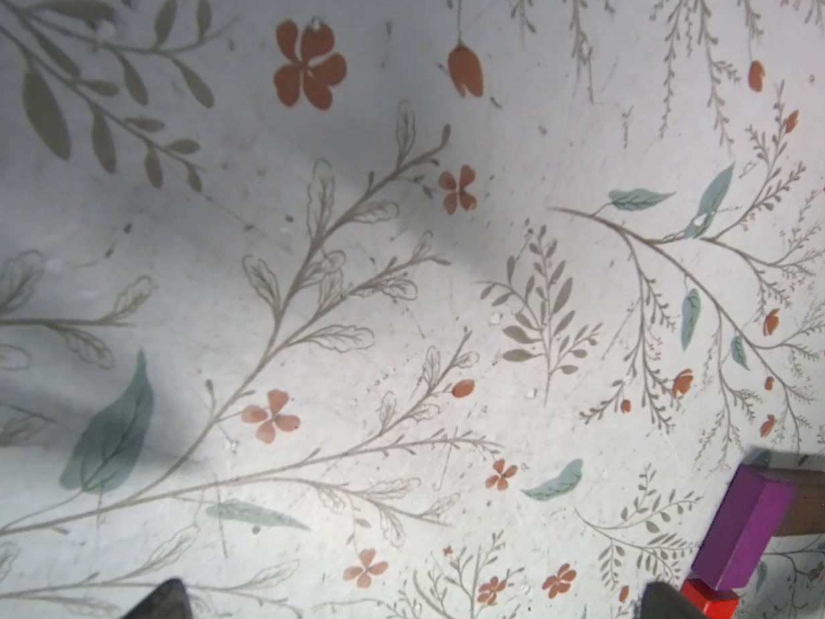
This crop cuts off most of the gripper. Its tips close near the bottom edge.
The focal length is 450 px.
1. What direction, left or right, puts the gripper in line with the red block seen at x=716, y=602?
Right!
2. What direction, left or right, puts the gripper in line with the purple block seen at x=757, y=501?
Right!
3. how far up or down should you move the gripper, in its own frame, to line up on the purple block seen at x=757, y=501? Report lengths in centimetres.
It's 6.9 centimetres down.
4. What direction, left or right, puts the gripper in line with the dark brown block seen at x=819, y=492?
Right!
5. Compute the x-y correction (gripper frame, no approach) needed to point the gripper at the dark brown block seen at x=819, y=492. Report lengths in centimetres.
Move 21.0 centimetres right and 8.1 centimetres down.
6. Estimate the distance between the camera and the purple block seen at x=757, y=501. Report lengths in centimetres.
It's roughly 21.4 centimetres from the lens.
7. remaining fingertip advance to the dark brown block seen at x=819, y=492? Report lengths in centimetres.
Around 11.6 centimetres forward.
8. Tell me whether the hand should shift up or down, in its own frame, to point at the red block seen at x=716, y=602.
Move the gripper down.
